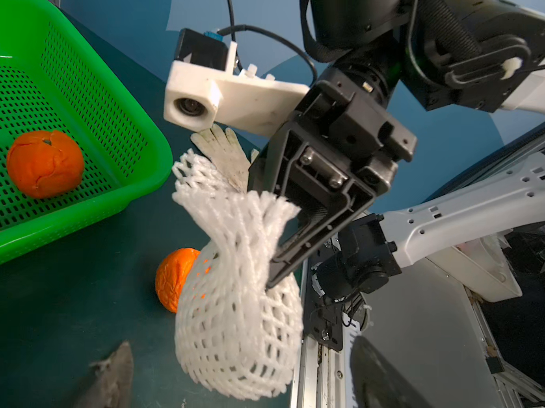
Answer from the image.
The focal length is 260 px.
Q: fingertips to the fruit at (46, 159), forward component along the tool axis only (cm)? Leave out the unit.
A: 19.9
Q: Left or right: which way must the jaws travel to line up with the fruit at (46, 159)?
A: left
